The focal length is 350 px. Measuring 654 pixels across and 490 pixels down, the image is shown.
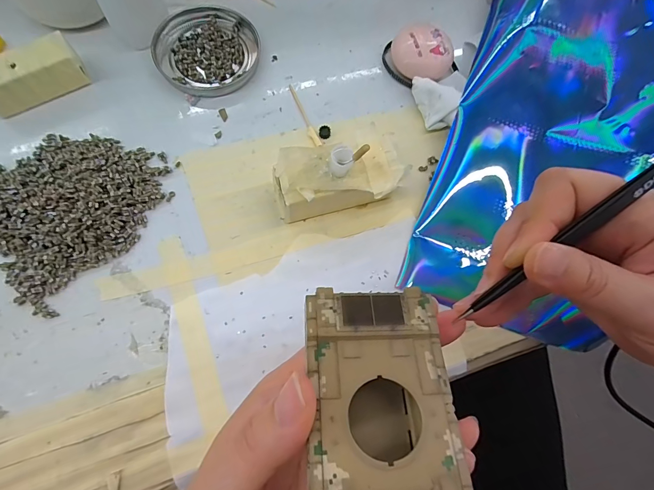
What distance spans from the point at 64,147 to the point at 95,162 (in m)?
0.026

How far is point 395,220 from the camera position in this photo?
0.247 metres

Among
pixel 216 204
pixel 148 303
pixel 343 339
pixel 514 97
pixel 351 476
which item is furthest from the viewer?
pixel 514 97

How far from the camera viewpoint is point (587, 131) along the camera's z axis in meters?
0.259

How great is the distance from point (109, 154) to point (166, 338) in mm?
133

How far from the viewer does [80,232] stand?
21.5cm

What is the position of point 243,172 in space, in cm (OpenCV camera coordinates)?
(-5.9, -5.2, 24.8)

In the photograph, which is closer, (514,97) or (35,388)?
(35,388)

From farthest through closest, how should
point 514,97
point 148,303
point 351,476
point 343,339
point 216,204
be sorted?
point 514,97 > point 216,204 > point 148,303 > point 343,339 > point 351,476

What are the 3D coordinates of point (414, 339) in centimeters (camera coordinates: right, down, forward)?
(3.3, 3.5, 13.0)

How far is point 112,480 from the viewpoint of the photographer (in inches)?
7.20

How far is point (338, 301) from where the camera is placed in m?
0.133

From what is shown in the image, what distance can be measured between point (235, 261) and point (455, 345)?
154 millimetres

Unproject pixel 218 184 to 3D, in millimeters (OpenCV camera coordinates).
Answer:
(-76, -43, 244)

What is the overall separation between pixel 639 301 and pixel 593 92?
20.7 cm

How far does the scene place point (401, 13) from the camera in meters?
0.306

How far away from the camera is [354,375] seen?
0.400 ft

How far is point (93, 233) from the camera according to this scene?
0.218m

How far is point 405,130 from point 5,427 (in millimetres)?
315

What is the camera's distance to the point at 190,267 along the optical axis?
0.226 metres

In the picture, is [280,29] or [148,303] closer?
[148,303]

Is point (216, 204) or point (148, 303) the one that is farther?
point (216, 204)

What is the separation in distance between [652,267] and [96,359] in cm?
28.3
